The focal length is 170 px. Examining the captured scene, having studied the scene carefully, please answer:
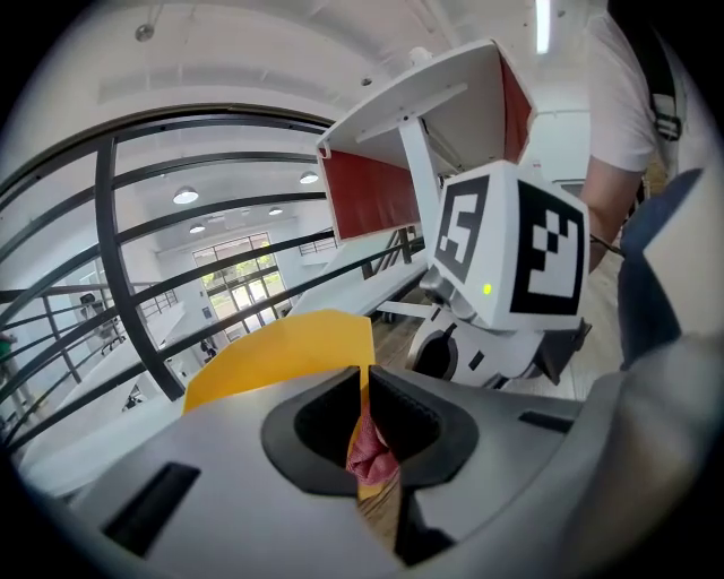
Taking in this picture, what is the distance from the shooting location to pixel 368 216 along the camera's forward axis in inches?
27.84

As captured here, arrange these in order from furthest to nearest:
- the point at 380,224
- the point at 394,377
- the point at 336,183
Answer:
1. the point at 380,224
2. the point at 336,183
3. the point at 394,377

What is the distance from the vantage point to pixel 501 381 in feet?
0.221

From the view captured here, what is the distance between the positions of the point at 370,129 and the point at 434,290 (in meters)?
0.617

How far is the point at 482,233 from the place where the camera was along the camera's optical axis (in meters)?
0.061

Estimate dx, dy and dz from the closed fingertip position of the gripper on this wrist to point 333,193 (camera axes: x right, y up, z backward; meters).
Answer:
(-0.115, 0.387, -0.465)

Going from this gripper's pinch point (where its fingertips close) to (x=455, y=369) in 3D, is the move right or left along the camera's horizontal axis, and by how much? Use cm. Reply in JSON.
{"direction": "right", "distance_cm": 5.3}

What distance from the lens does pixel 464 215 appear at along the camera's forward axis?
0.076 m

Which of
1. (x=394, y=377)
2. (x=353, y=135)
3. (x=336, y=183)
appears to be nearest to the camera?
(x=394, y=377)

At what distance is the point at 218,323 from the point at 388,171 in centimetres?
98.3

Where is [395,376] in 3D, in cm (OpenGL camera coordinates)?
(1.8, -5.0, -8.7)

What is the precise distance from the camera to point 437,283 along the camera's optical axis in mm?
111

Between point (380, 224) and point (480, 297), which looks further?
point (380, 224)

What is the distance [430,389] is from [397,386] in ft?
0.052

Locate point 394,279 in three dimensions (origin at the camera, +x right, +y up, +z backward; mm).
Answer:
(184, 33, -979)

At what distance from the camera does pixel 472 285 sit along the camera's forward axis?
67 mm

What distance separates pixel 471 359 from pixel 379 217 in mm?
759

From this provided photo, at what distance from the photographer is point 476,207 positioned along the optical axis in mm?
64

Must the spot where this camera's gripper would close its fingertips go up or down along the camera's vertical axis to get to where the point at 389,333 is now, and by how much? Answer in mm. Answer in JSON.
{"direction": "down", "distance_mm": 130}

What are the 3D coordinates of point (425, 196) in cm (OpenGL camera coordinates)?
(17.6, 24.8, -42.8)

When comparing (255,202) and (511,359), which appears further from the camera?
(255,202)

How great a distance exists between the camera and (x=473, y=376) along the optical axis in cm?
8.2

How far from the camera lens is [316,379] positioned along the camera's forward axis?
8.3cm

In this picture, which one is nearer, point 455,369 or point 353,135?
point 455,369

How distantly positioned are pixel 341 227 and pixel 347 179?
20.7 cm

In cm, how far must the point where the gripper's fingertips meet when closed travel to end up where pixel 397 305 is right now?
63.1

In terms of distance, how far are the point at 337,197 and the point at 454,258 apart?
1.999ft
